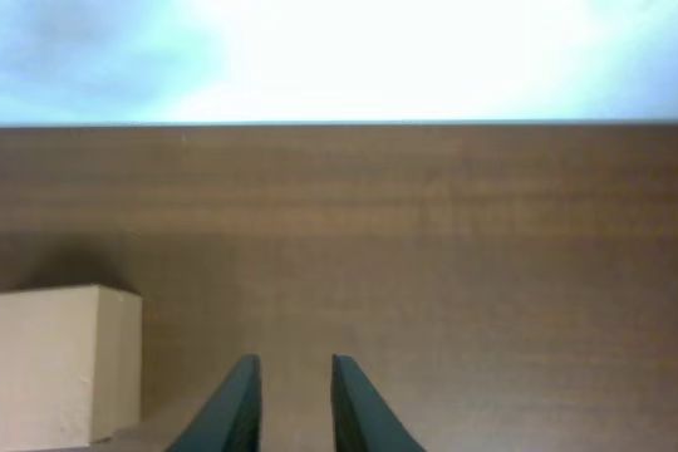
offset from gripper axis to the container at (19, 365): 24cm to the left, then 19cm down.
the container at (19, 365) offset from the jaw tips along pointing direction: 19cm.
